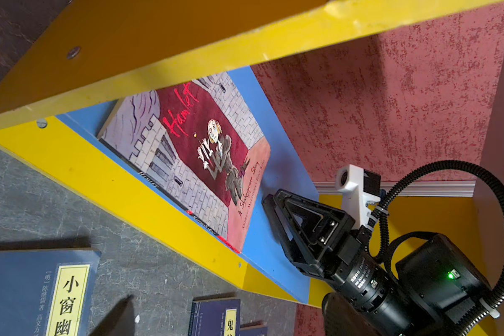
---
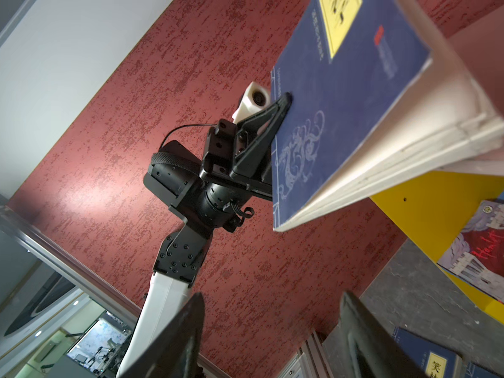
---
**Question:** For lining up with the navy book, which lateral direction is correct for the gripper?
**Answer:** right

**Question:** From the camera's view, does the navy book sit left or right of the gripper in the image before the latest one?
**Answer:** left

